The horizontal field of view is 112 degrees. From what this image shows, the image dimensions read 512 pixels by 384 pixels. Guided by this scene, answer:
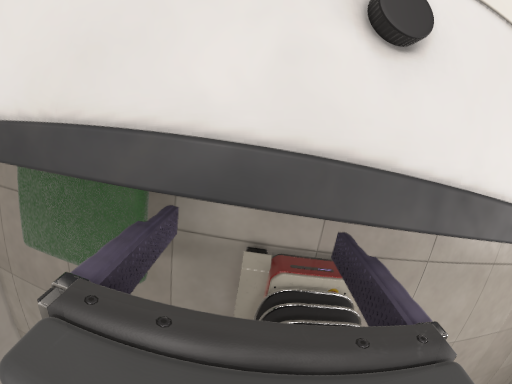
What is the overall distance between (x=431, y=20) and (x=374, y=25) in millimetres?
32

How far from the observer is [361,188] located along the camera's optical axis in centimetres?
11.9

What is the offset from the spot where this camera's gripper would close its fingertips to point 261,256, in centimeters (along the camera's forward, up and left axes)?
(72.4, -20.0, -1.9)

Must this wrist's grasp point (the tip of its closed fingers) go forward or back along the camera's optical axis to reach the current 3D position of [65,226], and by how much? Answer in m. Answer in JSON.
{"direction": "forward", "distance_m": 0.326}

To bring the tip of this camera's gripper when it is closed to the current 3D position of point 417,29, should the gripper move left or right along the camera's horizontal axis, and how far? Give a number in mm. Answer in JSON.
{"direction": "right", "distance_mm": 78}

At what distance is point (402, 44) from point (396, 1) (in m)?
0.024

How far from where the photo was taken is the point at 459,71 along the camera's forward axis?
11.1cm

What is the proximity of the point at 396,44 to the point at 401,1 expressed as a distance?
2.4cm

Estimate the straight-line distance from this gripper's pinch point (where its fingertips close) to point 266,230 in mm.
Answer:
835

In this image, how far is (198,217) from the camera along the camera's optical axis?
102.3cm

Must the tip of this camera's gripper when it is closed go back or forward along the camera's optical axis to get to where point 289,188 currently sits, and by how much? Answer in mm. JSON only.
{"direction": "back", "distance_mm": 86}

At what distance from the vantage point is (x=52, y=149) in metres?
0.116

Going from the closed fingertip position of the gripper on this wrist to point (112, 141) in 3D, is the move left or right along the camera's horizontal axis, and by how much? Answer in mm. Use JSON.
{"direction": "left", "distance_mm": 73}

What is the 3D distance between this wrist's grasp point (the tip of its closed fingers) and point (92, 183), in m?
0.478

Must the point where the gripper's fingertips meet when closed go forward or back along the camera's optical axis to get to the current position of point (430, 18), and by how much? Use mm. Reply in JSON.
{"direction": "back", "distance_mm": 114}

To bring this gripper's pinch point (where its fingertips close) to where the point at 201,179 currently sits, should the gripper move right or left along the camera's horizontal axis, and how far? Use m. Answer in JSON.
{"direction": "left", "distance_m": 0.026}

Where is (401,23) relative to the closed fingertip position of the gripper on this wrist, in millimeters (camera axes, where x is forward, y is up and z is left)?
(-112, 114, -69)

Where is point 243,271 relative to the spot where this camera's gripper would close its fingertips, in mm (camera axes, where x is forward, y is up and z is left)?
(697, -250, 45)

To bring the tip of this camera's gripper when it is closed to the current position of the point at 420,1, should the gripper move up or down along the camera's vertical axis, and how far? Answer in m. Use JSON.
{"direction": "up", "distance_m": 0.131}

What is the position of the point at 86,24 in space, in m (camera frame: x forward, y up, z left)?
(0.108, 0.098, 0.099)
